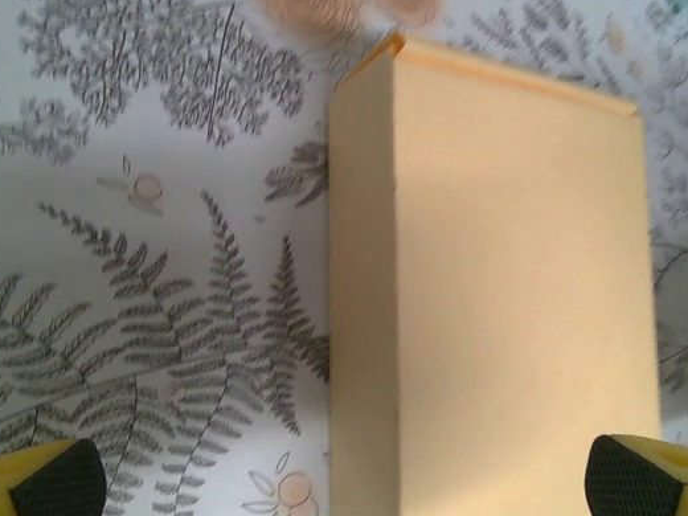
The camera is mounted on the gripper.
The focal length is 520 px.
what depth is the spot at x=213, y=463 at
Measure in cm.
About 14.5cm.
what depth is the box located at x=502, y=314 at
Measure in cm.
About 14.5cm.
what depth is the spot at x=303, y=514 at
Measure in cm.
About 15.5cm.
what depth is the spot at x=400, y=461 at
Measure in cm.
About 12.6cm.
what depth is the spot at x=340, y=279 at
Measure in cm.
About 16.0cm.
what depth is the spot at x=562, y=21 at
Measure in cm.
About 23.8cm.
